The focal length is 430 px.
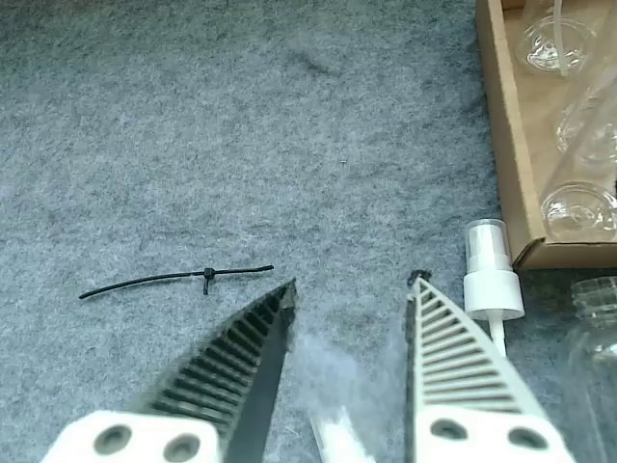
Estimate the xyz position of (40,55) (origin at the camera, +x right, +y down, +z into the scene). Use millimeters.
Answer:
(-196, -129, 320)

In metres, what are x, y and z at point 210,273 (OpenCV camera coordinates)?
(-0.050, 0.022, 0.226)

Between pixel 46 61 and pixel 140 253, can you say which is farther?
pixel 46 61

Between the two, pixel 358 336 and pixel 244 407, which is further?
pixel 358 336

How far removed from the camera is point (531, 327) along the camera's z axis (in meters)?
0.188

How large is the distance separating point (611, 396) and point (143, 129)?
10.97 inches

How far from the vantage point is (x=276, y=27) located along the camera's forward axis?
28.0 cm

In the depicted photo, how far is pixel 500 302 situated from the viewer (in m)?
0.176

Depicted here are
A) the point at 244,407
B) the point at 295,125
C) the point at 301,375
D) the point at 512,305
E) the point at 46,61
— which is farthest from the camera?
the point at 46,61

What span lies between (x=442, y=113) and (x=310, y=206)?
0.086 metres

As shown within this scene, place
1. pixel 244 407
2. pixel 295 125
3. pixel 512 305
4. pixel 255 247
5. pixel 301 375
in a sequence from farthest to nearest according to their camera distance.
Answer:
pixel 295 125 > pixel 255 247 > pixel 301 375 > pixel 512 305 > pixel 244 407

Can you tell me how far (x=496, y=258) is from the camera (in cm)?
18.6

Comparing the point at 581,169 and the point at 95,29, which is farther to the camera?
the point at 95,29

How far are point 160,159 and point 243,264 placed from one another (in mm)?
90

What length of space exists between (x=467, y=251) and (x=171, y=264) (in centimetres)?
15.2

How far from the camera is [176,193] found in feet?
0.828

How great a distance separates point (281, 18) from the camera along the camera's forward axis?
0.921 feet

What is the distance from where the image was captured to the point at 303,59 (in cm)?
26.6

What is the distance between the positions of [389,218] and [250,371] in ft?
0.453

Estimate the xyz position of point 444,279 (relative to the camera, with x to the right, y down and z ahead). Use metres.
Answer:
(0.064, 0.023, 0.203)

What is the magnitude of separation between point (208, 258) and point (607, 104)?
215mm

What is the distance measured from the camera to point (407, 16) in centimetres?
26.0

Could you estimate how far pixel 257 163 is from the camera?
0.248 metres
